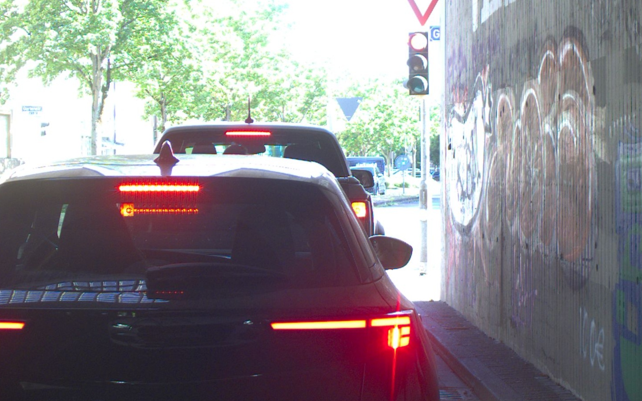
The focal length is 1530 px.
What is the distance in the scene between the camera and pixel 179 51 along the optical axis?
198 feet

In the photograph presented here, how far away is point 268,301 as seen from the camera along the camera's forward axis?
444 cm

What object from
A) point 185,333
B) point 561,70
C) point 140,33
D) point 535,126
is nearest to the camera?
point 185,333

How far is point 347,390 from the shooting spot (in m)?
4.34

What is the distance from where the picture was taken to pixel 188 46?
197 feet

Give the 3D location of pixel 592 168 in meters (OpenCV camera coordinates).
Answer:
(1.60, -0.19, 9.01)

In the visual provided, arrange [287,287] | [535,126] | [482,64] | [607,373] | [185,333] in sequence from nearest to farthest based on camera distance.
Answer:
[185,333] → [287,287] → [607,373] → [535,126] → [482,64]

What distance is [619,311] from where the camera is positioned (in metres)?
8.33

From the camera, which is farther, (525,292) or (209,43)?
(209,43)

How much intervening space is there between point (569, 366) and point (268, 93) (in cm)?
6884

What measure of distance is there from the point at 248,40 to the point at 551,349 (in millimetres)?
56678

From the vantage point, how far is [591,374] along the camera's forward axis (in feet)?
29.9

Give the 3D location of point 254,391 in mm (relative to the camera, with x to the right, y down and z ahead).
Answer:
(-187, 533, 4298)

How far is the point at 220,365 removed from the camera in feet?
14.2

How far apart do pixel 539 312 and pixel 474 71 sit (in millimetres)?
4071

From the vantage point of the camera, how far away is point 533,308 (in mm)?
11036

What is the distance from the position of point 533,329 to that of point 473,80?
3.89 meters

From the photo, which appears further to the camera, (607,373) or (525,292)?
(525,292)

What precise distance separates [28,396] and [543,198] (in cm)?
688

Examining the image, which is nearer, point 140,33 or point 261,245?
point 261,245

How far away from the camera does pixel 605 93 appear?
8.67 meters

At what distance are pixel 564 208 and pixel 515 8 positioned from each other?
237cm

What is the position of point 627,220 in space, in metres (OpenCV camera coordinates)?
(1.63, 0.11, 8.16)
